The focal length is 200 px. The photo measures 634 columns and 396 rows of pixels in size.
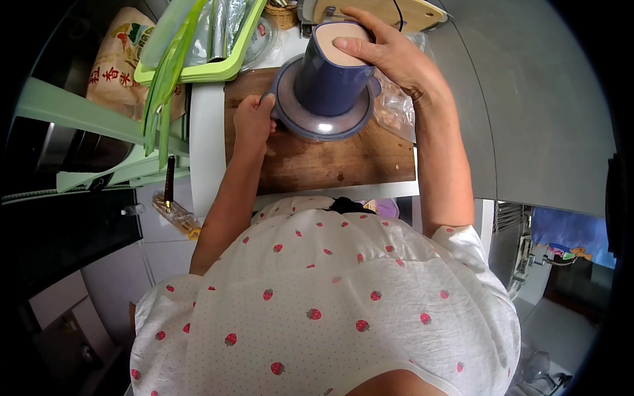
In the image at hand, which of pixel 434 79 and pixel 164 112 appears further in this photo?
pixel 164 112

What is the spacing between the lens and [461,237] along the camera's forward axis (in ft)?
0.64

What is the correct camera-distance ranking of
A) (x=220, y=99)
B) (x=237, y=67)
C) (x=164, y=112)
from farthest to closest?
(x=220, y=99) > (x=237, y=67) > (x=164, y=112)

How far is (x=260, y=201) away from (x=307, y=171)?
19.2 cm

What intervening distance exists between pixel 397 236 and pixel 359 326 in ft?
0.43

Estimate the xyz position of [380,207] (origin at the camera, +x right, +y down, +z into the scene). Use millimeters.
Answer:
(446, 11, 1284)

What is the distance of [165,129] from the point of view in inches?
9.73

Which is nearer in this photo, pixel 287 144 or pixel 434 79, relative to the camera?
pixel 434 79

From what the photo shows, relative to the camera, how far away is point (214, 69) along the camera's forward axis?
0.802 ft

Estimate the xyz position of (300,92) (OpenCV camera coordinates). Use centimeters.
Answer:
(-1.7, -16.8, 26.6)

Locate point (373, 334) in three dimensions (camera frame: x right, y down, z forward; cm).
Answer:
(4.0, 8.4, 11.1)

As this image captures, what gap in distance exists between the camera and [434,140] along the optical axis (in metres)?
0.18

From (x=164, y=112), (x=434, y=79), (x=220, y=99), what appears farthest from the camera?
(x=220, y=99)

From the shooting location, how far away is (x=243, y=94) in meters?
0.39

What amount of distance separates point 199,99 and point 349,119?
0.36 metres

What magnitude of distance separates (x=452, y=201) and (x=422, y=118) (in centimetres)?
10.2

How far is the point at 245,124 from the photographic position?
0.27 m

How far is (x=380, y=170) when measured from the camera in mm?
457

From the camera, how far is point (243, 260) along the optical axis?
192 millimetres

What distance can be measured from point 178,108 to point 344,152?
42.1cm

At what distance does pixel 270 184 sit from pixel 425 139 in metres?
0.30

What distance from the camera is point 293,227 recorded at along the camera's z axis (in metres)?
0.24
